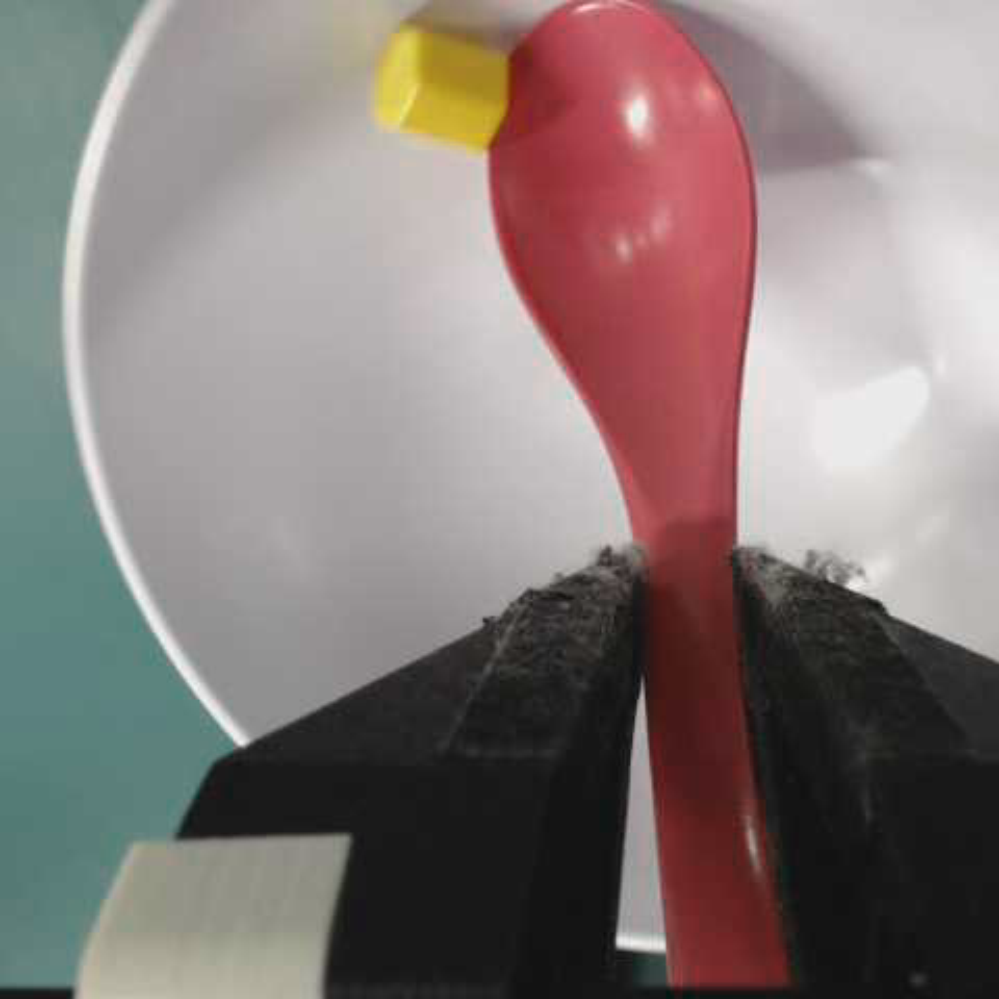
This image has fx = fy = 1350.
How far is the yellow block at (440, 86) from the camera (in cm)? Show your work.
Physical span ≈ 1.8 cm
Endpoints: (378, 71), (506, 102)
Span in pixels = √((506 - 378)² + (102 - 71)²) = 132 px
Depth = focal length · physical span / span in pixels = 1350 · 1.8 / 132 = 18.4 cm
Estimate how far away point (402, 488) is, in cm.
22.1
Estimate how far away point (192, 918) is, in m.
0.071
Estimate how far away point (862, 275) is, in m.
0.209
